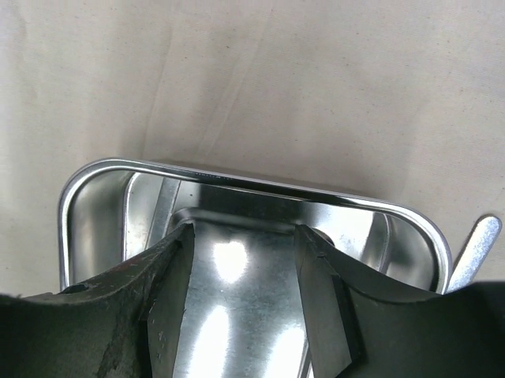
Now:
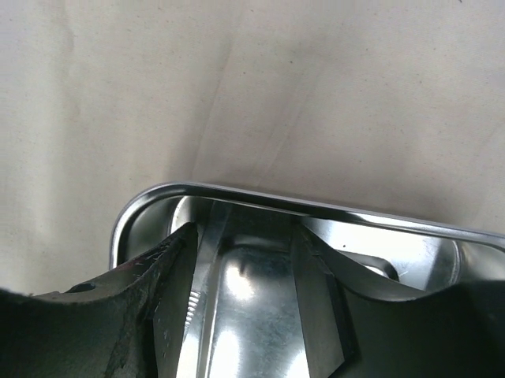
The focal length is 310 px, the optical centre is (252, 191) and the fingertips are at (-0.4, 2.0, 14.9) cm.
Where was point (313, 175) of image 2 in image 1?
[253, 153]
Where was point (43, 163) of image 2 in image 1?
[5, 144]
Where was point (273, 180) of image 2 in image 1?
[217, 158]
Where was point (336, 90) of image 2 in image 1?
[270, 73]
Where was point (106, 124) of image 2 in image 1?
[62, 107]
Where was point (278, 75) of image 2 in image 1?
[216, 59]
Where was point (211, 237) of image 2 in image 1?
[163, 209]
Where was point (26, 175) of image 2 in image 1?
out of view
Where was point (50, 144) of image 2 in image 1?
[10, 126]
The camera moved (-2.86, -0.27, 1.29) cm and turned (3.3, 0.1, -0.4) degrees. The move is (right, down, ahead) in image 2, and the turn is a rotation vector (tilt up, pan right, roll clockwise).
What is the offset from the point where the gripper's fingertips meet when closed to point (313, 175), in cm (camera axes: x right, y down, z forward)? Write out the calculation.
Match in image 1: (253, 153)
Lens distortion: small
Corrected for the turn = (253, 153) rotated by (-3.3, -0.1, 0.4) degrees = (253, 171)
Parallax in x = 253 - 313 = -60 px
Pixels from centre = 253 - 252 = 1 px
Depth = (focal length × move right - pixels from centre × move ahead) / parallax = (310 × (-2.86) - 1 × 1.29) / (-60) = (-886.6 - 1.29) / (-60) = -887.89 / (-60) = 14.8 cm
Right of the camera = (x - centre x) × depth / focal length = (313 - 252) × 14.8 / 310 = 2.9 cm
Down from the camera = (y - centre y) × depth / focal length = (175 - 191) × 14.8 / 310 = -0.8 cm
From the fingertips = (right, down, depth) - fingertips = (2.9, -0.8, 14.8) - (-0.4, 2.0, 14.9) = (3.3, -2.8, -0.1) cm
Between the fingers? no
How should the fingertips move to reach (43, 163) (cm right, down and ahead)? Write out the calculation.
Match in image 1: (5, 144)
Lens distortion: small
Corrected for the turn = (5, 144) rotated by (-3.3, -0.1, 0.4) degrees = (6, 160)
Parallax in x = 6 - 43 = -37 px
Pixels from centre = 6 - 252 = -246 px
Depth = (focal length × move right - pixels from centre × move ahead) / parallax = (310 × (-2.86) - (-246) × 1.29) / (-37) = (-886.6 - (-317.34)) / (-37) = -569.26 / (-37) = 15.4 cm
Right of the camera = (x - centre x) × depth / focal length = (43 - 252) × 15.4 / 310 = -10.4 cm
Down from the camera = (y - centre y) × depth / focal length = (163 - 191) × 15.4 / 310 = -1.4 cm
From the fingertips = (right, down, depth) - fingertips = (-10.4, -1.4, 15.4) - (-0.4, 2.0, 14.9) = (-10.0, -3.4, 0.5) cm
Between the fingers? no
